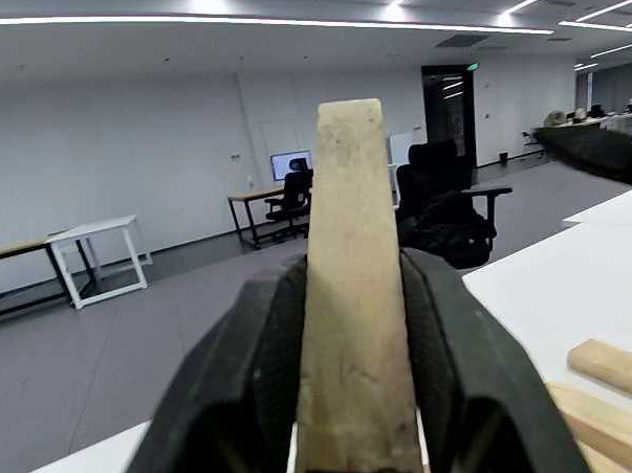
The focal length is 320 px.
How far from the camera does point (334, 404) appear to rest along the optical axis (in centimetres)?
7.1

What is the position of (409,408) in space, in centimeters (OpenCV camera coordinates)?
(2.1, 3.8, 6.7)

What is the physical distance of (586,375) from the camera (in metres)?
0.319

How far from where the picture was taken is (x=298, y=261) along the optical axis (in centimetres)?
8.7

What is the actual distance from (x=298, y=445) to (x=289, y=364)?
0.057ft

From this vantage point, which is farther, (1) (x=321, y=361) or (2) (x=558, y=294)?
(2) (x=558, y=294)

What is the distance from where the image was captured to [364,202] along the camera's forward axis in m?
0.100

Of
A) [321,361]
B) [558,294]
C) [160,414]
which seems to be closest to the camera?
[160,414]

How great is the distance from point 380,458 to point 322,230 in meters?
0.059

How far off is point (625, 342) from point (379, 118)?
0.447 m

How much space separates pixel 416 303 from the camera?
0.073 metres

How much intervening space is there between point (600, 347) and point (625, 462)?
5.81 inches

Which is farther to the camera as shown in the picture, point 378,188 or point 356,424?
point 378,188

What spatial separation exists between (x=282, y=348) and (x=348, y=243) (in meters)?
0.038

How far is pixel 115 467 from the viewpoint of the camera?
0.322 m

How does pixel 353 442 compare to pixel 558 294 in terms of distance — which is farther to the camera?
pixel 558 294

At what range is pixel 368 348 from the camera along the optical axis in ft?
0.247

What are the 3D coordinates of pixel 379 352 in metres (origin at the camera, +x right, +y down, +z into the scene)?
(0.015, 0.028, 0.075)

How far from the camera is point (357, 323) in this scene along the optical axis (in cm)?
7.9

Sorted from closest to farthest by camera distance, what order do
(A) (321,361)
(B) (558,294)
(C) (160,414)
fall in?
1. (C) (160,414)
2. (A) (321,361)
3. (B) (558,294)

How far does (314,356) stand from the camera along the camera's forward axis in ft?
0.251

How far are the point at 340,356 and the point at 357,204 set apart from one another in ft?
0.154

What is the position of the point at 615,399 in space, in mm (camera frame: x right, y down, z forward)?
(291, 159, 282)
